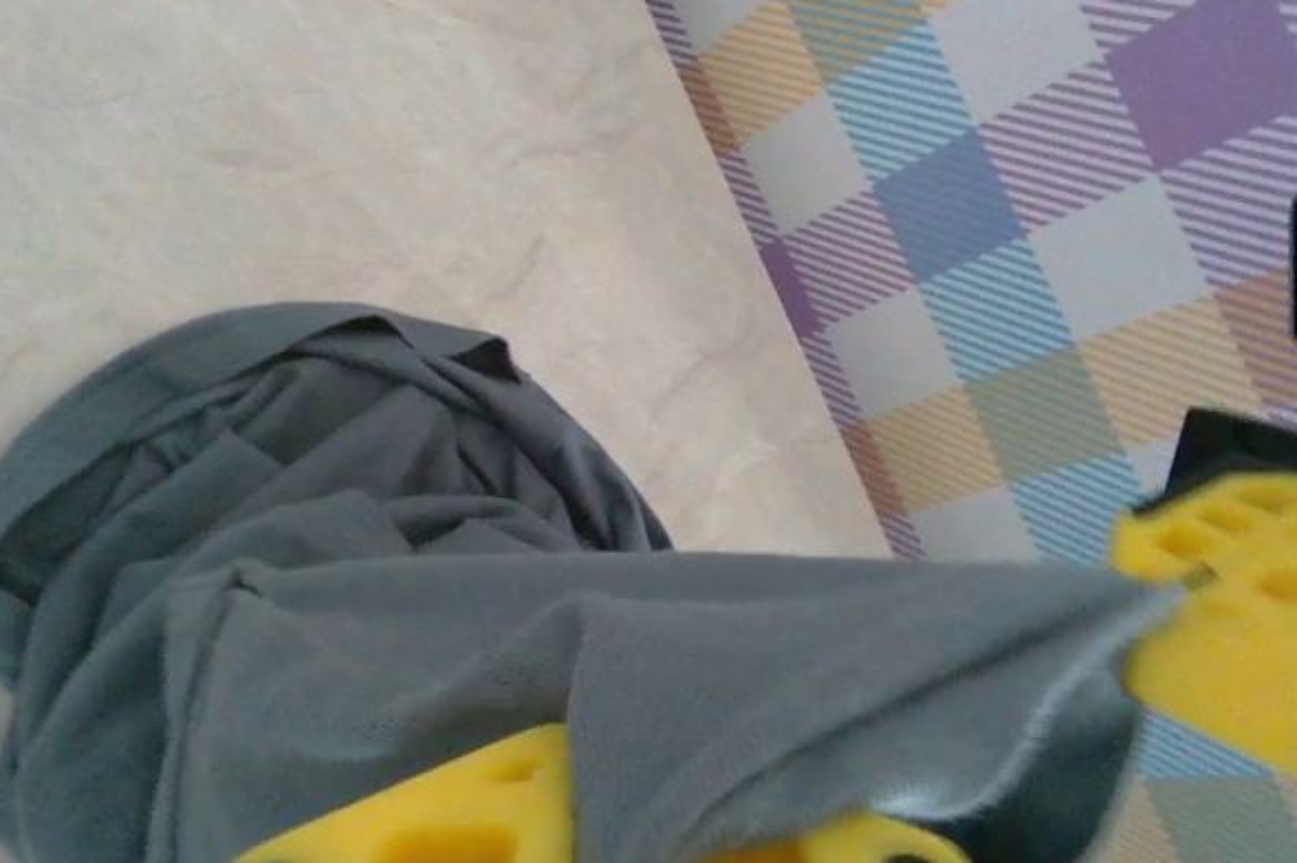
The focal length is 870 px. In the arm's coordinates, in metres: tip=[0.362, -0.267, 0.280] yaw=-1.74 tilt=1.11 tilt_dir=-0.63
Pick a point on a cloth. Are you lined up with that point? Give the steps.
Cloth: pixel (203, 505)
Going straight down, the gripper lands at: (587, 770)
Gap right in the picture ≈ 0.025 m, after correcting for the viewing angle (in raw pixels, the point is left of the landing spot)
Gap up in the picture ≈ 0.114 m
Picture right, in the arm's axes = (cos(yaw), sin(yaw)) = (cos(-1.74), sin(-1.74)) = (-0.168, -0.986)
Picture up, in the arm's axes = (-sin(yaw), cos(yaw)) = (0.986, -0.168)
Move = gap right × picture right + gap up × picture up = 0.025 × (-0.168, -0.986) + 0.114 × (0.986, -0.168) = (0.108, -0.044) m
Target = tip + move = (0.362, -0.267) + (0.108, -0.044) = (0.470, -0.311) m
Length of the move = √(0.108² + (-0.044)²) = 0.117 m
Lined up (within 0.02 m)? 0.117 ≥ 0.02, so no
